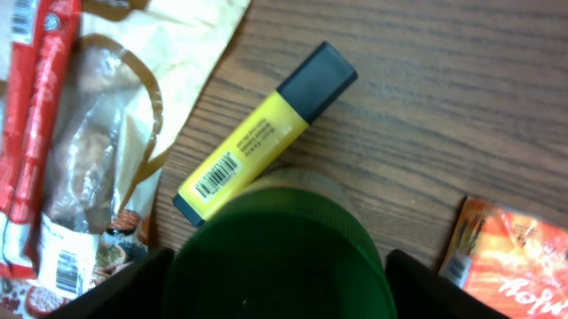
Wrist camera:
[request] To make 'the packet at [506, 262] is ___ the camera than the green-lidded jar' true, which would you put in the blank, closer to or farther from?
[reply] farther from
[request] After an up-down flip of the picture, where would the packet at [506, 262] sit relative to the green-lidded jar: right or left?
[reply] right
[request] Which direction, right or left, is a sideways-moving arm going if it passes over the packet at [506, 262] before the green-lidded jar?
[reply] left
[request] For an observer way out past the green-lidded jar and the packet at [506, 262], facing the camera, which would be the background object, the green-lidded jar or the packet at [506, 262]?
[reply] the green-lidded jar
